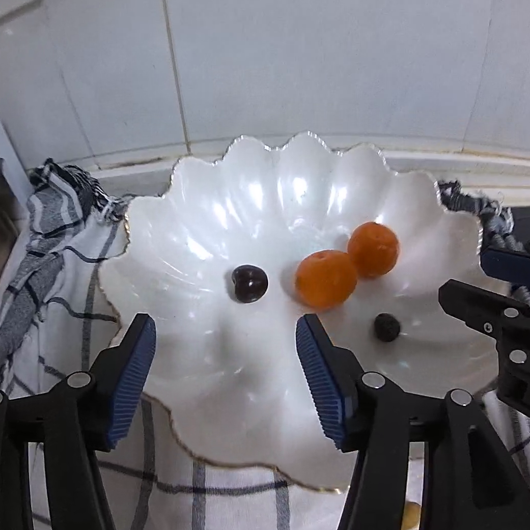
Question: I'm about to grab the dark cherry. How wide is it? Roughly is fine.
Answer: 3 cm

Question: Please report the distance between the lens and the checked cloth. Roughly is fine.
Answer: 26 cm

Question: If I'm looking through this camera, how far away is the white scalloped dish? Roughly is fine.
Answer: 29 cm

